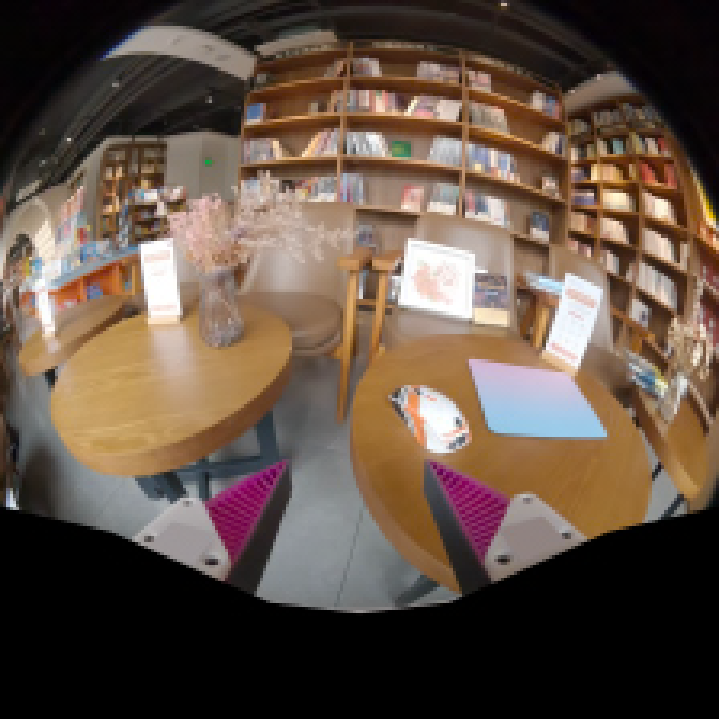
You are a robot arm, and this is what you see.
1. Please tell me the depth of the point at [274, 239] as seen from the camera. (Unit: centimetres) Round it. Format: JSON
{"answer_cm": 40}
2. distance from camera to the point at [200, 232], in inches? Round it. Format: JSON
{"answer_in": 14}
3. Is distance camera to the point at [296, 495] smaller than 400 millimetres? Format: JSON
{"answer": false}
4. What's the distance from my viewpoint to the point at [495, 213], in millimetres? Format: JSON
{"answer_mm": 1589}
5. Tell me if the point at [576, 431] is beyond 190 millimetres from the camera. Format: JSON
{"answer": true}
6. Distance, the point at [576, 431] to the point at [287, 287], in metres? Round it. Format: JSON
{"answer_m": 1.12}
